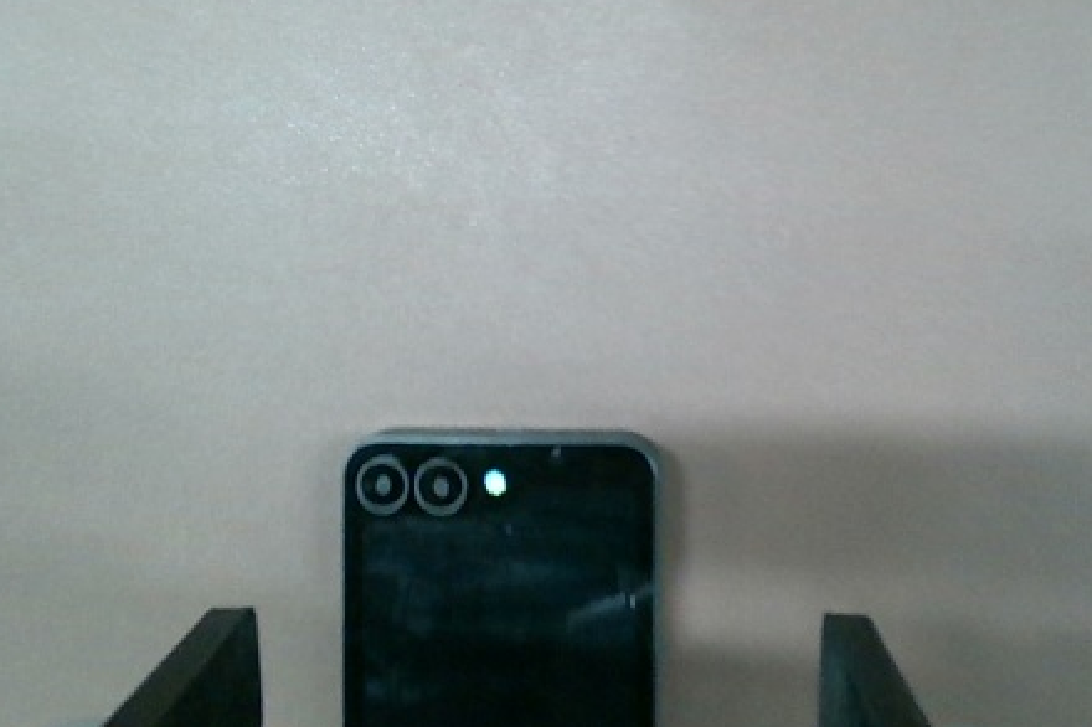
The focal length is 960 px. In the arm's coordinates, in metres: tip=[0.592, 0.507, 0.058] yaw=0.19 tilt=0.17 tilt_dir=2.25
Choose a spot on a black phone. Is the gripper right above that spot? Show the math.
Black phone: pixel (500, 624)
Spot straight below the gripper: (580, 564)
Offset right in the picture ≈ -0.019 m
Offset up in the picture ≈ -0.013 m
Picture right, in the arm's axes = (cos(yaw), sin(yaw)) = (cos(0.19), sin(0.19)) = (0.982, 0.189)
Picture up, in the arm's axes = (-sin(yaw), cos(yaw)) = (-0.189, 0.982)
Move = offset right × picture right + offset up × picture up = -0.019 × (0.982, 0.189) + (-0.013) × (-0.189, 0.982) = (-0.016, -0.016) m
Goal = tip + move = (0.592, 0.507) + (-0.016, -0.016) = (0.576, 0.491) m
Length of the move = √((-0.016)² + (-0.016)²) = 0.023 m
Lined up (within 0.02 m)? 0.023 ≥ 0.02, so no
